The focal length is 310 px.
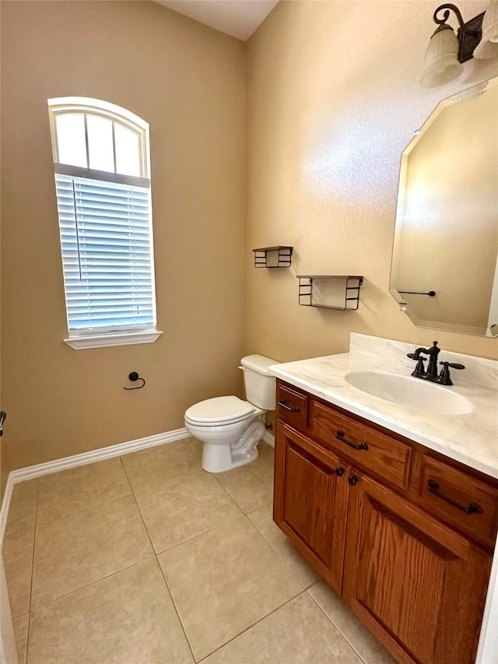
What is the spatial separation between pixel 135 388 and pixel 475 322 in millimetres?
2177

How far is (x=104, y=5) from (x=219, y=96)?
84cm

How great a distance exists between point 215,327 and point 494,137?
81.1 inches

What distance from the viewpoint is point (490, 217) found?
3.97 ft

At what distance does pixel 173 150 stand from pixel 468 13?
1.78m

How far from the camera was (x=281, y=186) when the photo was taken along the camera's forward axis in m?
2.23

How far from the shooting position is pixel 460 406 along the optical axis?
115 cm

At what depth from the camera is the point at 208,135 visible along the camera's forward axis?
7.91ft

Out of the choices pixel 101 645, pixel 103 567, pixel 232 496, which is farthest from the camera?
pixel 232 496

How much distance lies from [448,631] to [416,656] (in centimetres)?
19

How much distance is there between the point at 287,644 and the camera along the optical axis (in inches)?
46.4

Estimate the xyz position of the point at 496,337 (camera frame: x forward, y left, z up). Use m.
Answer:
(1.21, -0.96, -0.02)

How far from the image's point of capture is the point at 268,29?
7.25 ft

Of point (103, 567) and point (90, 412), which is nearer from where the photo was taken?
point (103, 567)

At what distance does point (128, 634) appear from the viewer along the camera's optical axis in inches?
47.5

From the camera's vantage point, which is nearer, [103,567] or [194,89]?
[103,567]

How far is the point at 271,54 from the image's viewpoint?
220 centimetres

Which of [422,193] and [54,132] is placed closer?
[422,193]

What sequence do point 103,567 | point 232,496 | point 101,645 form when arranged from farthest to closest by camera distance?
point 232,496 → point 103,567 → point 101,645

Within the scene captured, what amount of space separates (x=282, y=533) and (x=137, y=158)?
2621mm

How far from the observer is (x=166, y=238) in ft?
7.79

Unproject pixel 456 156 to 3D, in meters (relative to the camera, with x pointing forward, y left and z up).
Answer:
(1.30, -0.86, 0.73)

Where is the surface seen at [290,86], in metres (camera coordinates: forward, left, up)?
(2.07, -0.28, 1.62)
